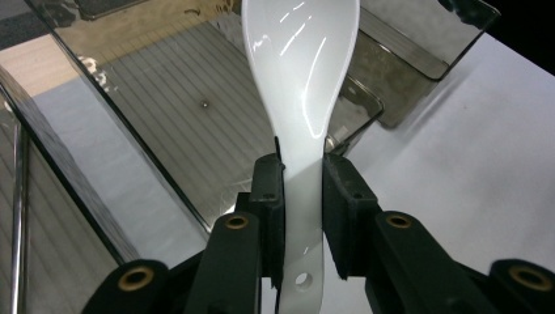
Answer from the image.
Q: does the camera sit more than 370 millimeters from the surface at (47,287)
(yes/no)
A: No
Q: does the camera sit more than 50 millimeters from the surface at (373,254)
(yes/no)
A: Yes
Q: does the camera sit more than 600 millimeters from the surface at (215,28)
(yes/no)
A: No
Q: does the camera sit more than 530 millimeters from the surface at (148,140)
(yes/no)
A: No
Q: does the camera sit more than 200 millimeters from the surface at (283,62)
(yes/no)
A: No
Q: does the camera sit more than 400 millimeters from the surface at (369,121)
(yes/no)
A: No
